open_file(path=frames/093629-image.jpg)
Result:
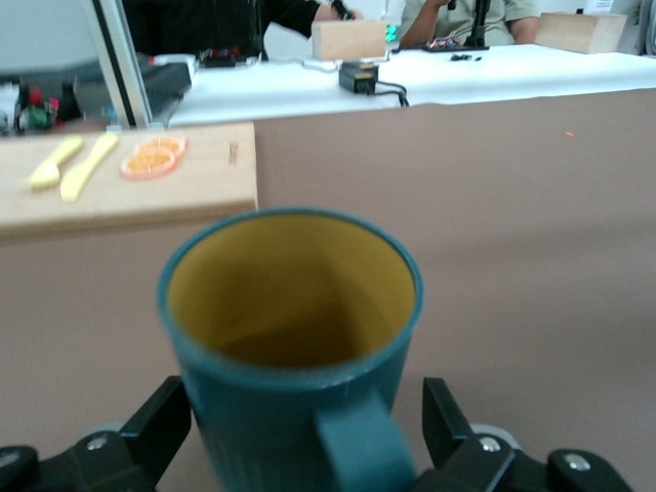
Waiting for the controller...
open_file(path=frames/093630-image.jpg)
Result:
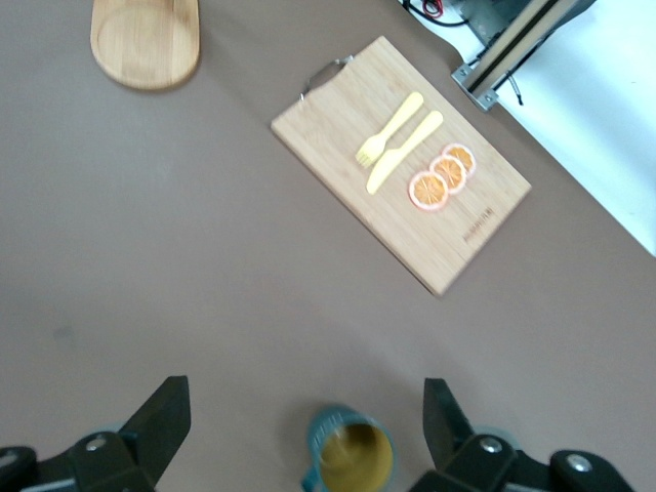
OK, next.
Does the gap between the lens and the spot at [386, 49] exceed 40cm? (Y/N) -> Y.
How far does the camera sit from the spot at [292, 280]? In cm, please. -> 51.8cm.
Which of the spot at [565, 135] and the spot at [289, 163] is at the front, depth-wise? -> The spot at [289, 163].
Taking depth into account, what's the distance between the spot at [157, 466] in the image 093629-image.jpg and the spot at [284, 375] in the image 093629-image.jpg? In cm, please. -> 6.8cm.
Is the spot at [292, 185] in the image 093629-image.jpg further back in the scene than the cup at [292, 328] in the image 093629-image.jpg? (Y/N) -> Y.
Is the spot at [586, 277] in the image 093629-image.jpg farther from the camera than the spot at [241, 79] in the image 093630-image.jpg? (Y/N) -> N.
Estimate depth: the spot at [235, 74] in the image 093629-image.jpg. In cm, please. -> 99.8cm.
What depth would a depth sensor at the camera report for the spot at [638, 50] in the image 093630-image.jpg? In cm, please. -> 76.1cm.
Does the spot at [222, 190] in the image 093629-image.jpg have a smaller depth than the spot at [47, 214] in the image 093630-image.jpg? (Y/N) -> Y.
